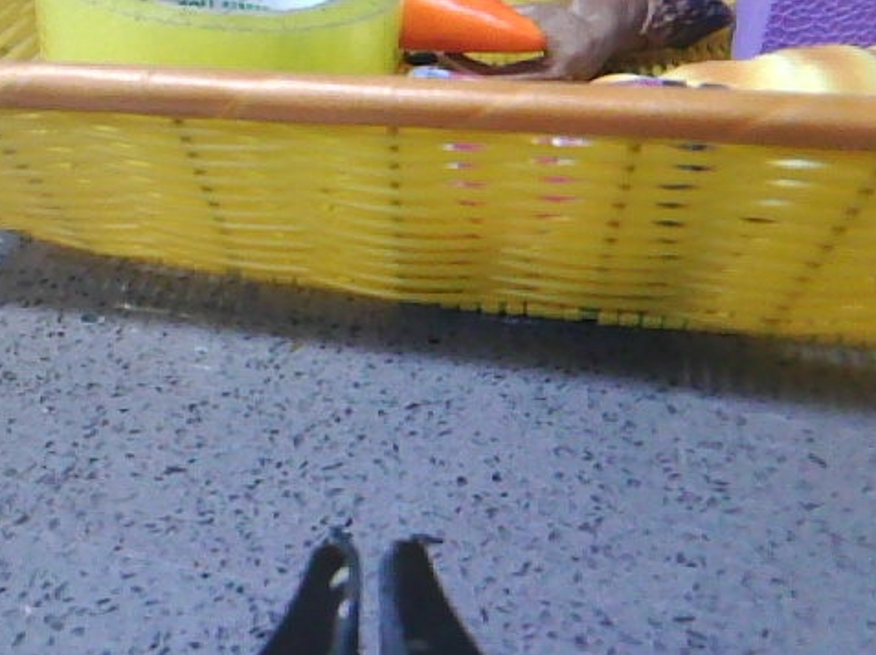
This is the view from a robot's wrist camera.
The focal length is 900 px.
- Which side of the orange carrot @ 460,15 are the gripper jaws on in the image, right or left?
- Left.
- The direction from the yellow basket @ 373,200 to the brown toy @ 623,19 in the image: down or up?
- Up.
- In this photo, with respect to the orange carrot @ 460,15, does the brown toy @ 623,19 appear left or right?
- Right.
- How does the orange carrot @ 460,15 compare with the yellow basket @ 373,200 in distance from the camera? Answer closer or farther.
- Farther.
